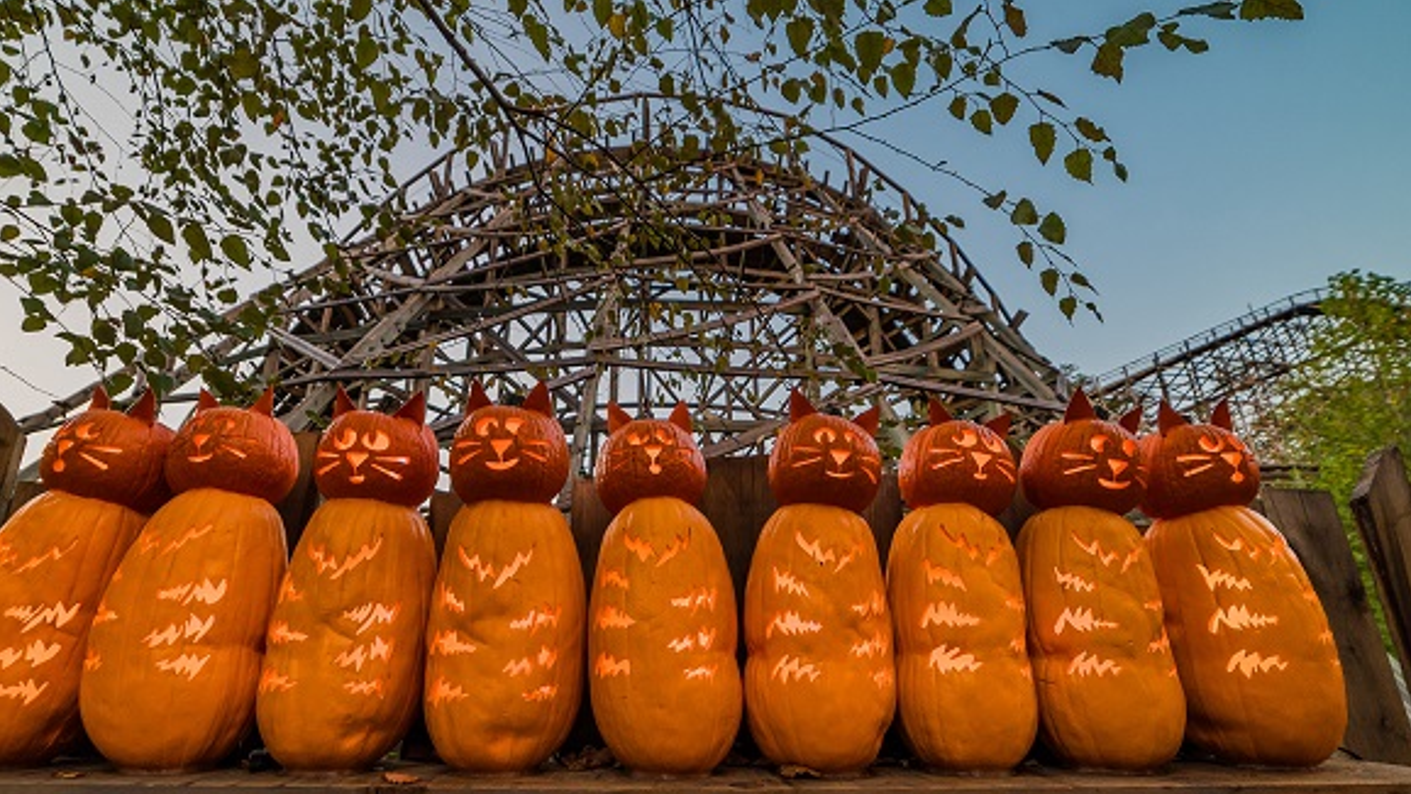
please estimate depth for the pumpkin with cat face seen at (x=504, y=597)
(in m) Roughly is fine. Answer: 1.31 m, roughly.
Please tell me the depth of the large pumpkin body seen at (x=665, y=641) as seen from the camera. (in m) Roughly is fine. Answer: The depth is 1.28 m.
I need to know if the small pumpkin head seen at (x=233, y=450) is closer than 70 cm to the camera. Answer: Nope.
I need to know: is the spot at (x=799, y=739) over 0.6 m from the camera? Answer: Yep.
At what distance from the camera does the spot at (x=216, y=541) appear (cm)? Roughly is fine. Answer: I'd say 134 cm.
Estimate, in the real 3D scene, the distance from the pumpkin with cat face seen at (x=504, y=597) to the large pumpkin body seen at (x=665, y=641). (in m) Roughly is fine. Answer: Looks like 0.26 m.
